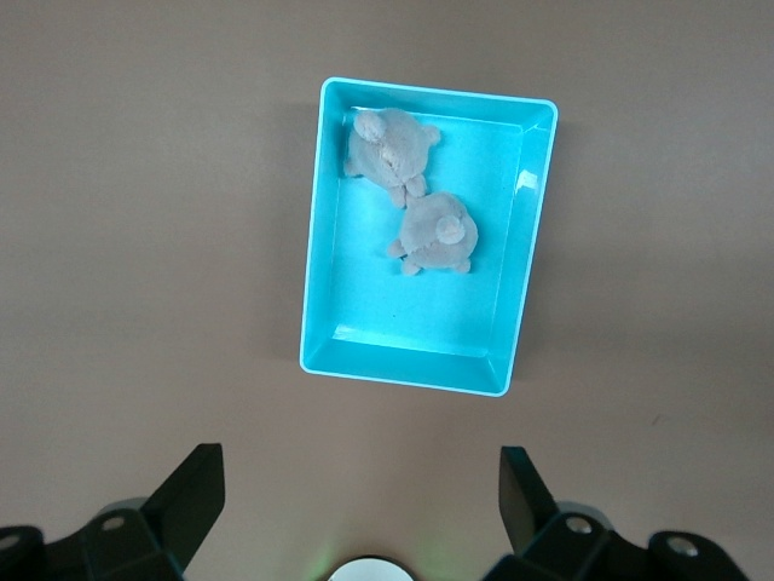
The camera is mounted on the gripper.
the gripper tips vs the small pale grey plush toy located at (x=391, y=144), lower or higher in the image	lower
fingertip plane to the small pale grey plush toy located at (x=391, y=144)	363 mm
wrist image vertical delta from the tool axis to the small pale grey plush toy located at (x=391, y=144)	up 195 mm
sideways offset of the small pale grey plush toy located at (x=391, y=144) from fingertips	right 10 mm
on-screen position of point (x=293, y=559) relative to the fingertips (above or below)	below
